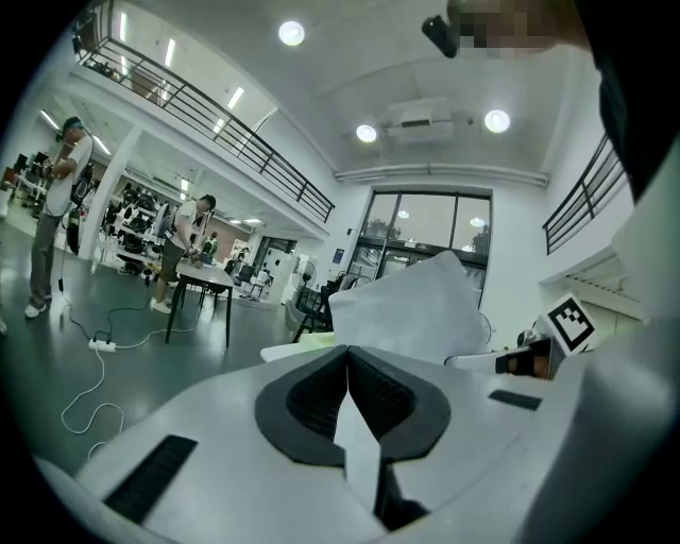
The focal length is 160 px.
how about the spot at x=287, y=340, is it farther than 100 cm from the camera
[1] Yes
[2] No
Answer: 1
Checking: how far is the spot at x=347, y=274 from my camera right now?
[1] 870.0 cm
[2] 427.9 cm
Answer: 2
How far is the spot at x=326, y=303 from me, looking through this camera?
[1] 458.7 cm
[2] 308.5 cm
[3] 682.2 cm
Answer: 2
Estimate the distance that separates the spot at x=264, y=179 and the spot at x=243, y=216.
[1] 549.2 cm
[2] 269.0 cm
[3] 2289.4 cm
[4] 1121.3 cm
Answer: 2
